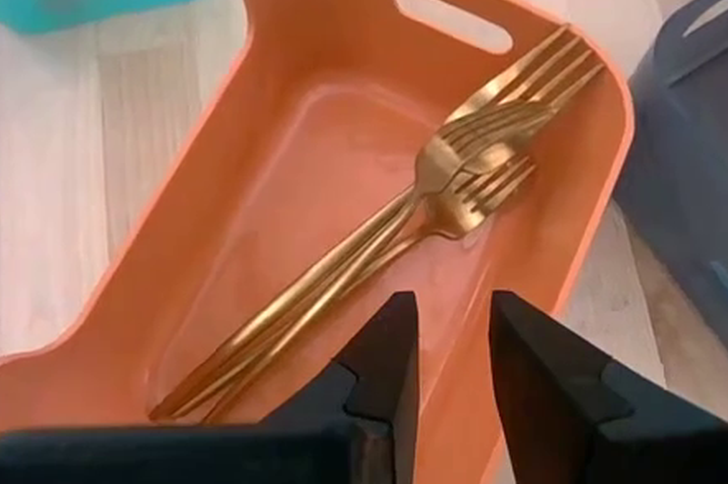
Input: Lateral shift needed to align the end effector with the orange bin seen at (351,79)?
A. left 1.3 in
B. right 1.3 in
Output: A
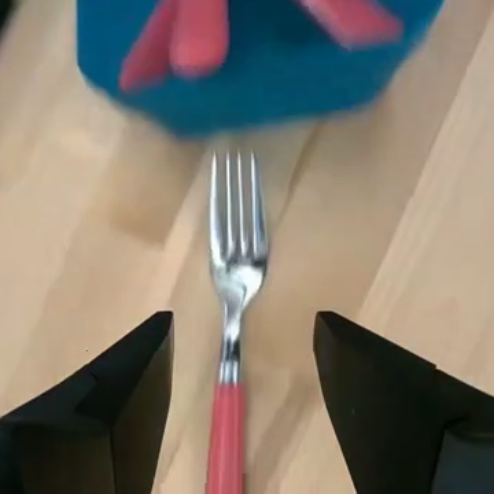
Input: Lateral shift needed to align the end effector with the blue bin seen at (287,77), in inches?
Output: Right 0.7 in.
